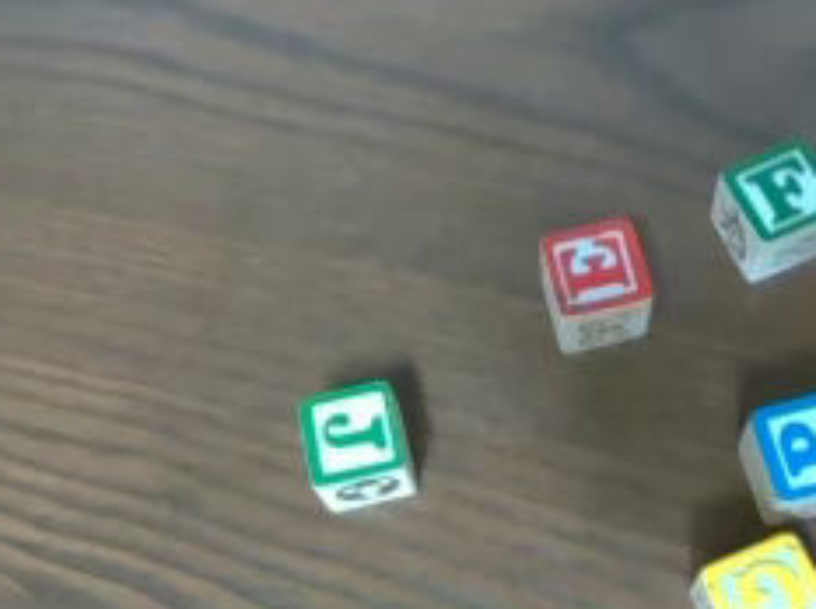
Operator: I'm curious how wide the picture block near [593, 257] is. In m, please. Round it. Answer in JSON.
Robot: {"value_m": 0.03}
